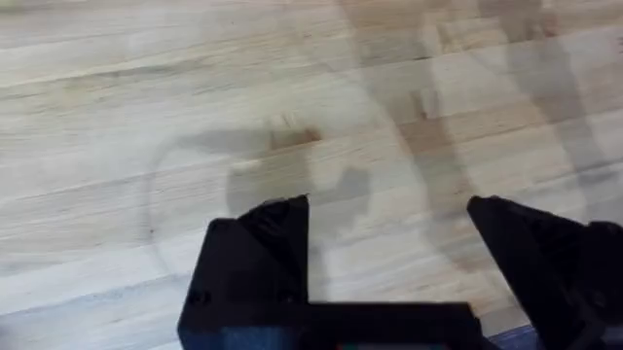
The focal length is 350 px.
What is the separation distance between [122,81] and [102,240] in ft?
0.684

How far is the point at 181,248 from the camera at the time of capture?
0.478 m

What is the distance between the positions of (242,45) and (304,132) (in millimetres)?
145

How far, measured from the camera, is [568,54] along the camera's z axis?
0.572m

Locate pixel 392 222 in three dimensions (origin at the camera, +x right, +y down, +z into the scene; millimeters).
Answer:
(126, 65, 529)

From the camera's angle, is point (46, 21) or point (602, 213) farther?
point (602, 213)

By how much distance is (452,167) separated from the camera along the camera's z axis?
1.781 feet

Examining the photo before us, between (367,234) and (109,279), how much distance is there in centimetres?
35.6

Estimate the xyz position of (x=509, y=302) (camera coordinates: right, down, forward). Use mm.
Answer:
(322, 200, 568)

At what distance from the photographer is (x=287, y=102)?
497 mm

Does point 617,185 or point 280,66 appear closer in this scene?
point 280,66

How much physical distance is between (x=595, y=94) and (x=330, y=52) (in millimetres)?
449

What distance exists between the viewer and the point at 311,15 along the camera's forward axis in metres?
0.499

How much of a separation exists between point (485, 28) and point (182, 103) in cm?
46.5

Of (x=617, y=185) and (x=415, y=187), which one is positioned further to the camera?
(x=617, y=185)

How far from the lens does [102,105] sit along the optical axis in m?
0.456

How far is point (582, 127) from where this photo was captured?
1.906ft

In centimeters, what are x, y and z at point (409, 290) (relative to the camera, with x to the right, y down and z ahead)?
(15.2, 16.9, 53.7)

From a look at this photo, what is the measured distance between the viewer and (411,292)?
1.765ft

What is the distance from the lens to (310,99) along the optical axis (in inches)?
19.76
